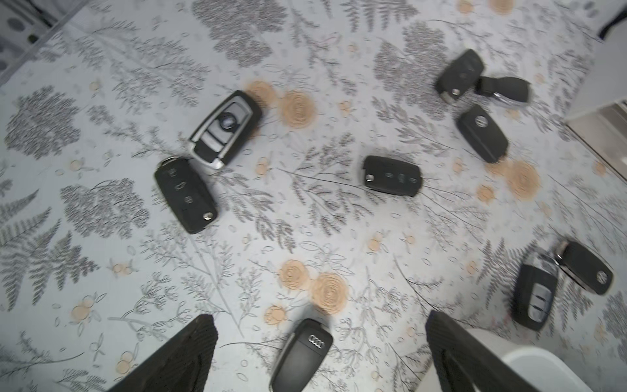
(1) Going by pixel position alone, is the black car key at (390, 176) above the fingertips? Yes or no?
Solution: Yes.
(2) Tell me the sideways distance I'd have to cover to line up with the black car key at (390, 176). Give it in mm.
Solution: 75 mm to the right.
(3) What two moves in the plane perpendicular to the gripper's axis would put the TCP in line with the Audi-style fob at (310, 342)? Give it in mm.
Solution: Move 6 mm to the left and 108 mm down.
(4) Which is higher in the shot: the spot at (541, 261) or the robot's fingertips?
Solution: In the shot, the spot at (541, 261) appears higher than the robot's fingertips.
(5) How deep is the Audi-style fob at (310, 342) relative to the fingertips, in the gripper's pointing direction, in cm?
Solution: The Audi-style fob at (310, 342): 5.9 cm.
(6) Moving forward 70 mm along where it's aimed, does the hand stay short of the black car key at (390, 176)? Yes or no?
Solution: yes
